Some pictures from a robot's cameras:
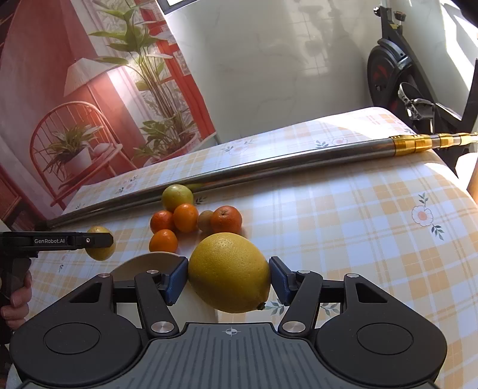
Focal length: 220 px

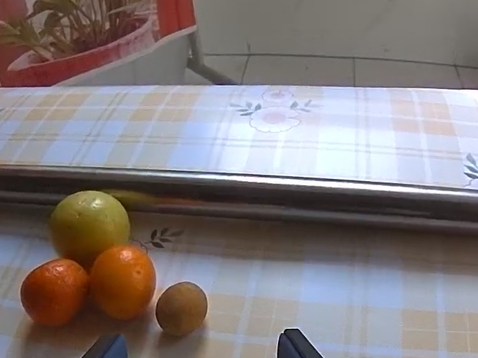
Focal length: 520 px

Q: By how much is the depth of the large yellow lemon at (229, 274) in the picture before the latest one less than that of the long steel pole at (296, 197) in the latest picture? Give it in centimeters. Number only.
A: 17.7
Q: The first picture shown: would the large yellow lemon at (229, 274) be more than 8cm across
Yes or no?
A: no
